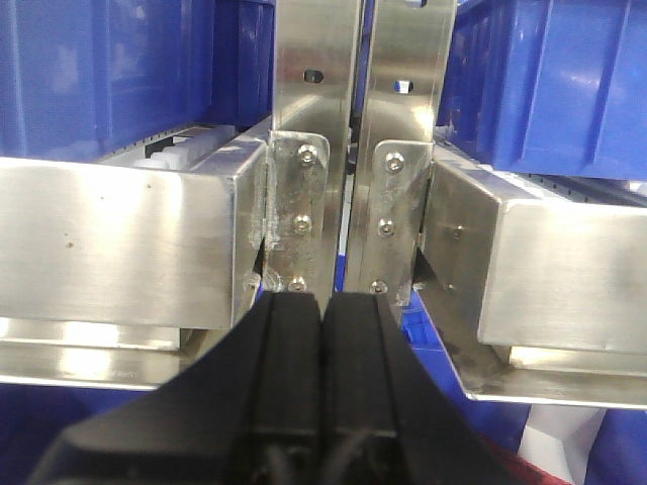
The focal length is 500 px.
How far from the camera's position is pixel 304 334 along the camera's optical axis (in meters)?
0.099

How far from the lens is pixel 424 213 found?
0.350 m

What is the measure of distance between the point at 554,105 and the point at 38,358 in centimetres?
44.6

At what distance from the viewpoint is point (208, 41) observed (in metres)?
0.606

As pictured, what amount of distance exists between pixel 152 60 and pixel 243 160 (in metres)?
0.231

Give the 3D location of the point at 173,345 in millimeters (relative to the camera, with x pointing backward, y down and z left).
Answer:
(-244, 61, 67)

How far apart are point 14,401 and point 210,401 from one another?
90.5 centimetres

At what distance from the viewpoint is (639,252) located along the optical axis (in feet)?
0.692

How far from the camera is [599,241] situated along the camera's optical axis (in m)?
0.214

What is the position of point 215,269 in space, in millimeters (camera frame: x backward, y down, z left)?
(-209, 21, 40)

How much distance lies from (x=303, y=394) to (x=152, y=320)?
14.7 centimetres

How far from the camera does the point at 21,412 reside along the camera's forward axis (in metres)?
0.817

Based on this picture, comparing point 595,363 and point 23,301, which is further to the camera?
point 595,363

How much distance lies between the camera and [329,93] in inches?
12.29

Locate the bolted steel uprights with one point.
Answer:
(312, 121)

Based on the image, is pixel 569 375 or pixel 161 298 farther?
pixel 569 375

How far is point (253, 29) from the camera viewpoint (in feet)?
2.110

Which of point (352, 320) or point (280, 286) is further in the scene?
point (280, 286)
